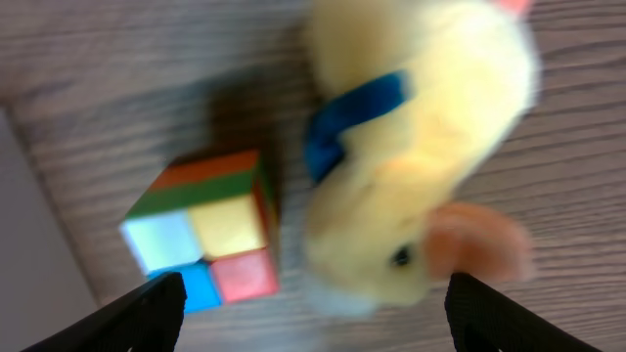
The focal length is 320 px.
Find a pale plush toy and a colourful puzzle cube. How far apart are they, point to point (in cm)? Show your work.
Pale plush toy: pixel (426, 65), depth ~ 8.8 cm
Colourful puzzle cube: pixel (199, 228), depth ~ 11.9 cm
Gap in the image plane ~ 9.0 cm
Depth gap = 11.9 - 8.8 = 3.1 cm
Straight-line distance = sqrt(gap in the image plane**2 + depth gap**2) = sqrt(9.0**2 + 3.1**2) = 9.5 cm
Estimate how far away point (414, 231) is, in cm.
9.1
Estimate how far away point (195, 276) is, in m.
0.127
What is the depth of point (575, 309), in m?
0.232
